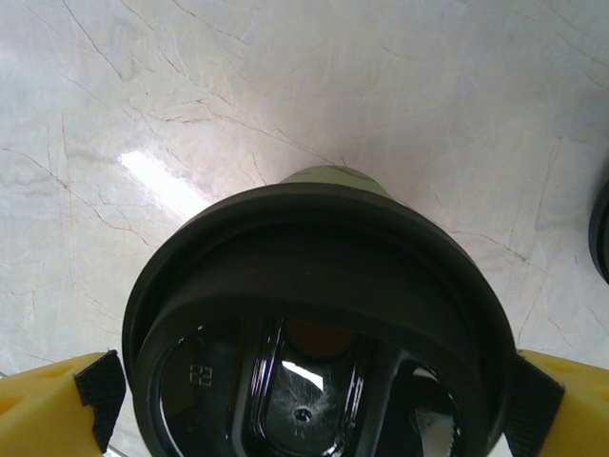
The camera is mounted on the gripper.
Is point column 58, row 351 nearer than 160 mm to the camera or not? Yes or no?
no
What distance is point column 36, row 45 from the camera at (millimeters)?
173 mm
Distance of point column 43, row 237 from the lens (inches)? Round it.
8 in
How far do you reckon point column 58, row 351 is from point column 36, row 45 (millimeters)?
179 mm
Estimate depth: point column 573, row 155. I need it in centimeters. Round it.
16 cm
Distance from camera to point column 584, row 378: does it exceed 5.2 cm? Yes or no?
yes
